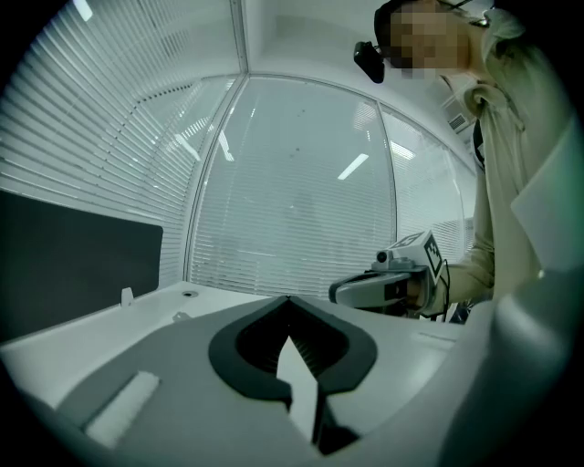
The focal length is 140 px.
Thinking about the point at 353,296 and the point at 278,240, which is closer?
the point at 353,296

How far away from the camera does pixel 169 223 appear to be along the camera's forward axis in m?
0.486

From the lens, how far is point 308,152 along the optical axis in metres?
0.753

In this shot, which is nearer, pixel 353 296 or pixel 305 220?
pixel 353 296

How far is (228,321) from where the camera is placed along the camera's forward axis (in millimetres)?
65

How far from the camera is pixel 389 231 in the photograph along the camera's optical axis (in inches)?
29.79

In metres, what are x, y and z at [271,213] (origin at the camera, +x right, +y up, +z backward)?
(-0.107, 0.093, -0.695)

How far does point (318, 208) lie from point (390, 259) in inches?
22.02

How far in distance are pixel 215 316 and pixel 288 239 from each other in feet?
2.043

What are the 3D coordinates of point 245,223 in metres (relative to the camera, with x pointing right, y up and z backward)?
(-0.240, 0.046, -0.678)

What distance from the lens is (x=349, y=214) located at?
0.737 m

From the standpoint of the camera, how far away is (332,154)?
768 mm

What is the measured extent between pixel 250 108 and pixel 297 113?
338mm

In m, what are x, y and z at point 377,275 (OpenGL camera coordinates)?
(0.127, -0.064, -0.182)

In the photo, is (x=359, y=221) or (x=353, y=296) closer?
(x=353, y=296)

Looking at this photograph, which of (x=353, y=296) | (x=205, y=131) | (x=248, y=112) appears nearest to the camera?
(x=353, y=296)

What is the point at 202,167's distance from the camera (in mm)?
632

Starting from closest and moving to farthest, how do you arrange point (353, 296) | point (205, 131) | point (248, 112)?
point (353, 296) < point (205, 131) < point (248, 112)

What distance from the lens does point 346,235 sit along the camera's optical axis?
722 mm

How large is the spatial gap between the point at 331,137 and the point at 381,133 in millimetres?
487

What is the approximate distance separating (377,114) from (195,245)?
169.1cm

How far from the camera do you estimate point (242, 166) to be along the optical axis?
2.320ft

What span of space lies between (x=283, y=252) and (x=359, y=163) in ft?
2.380
